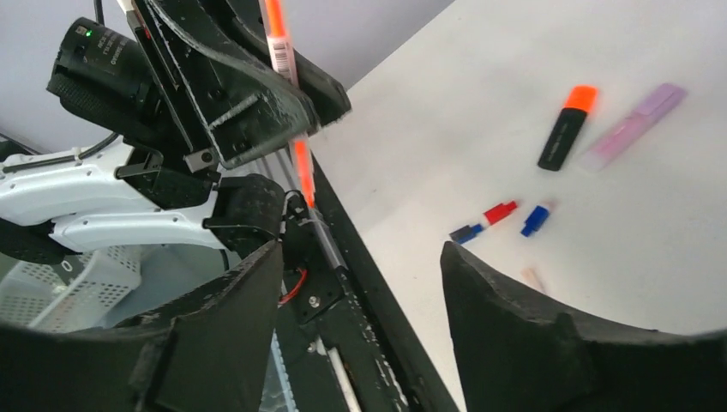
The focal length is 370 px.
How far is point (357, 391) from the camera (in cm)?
38.2
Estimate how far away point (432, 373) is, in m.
0.356
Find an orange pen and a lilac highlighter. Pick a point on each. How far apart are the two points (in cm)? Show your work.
Orange pen: pixel (273, 16), depth: about 14.8 cm
Lilac highlighter: pixel (662, 100), depth: about 35.9 cm
Offset in the image plane: about 32.9 cm
Depth offset = 35.9 - 14.8 = 21.1 cm
Straight-line distance = sqrt(offset in the image plane^2 + depth offset^2) = sqrt(32.9^2 + 21.1^2) = 39.1 cm
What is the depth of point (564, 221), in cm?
36.2
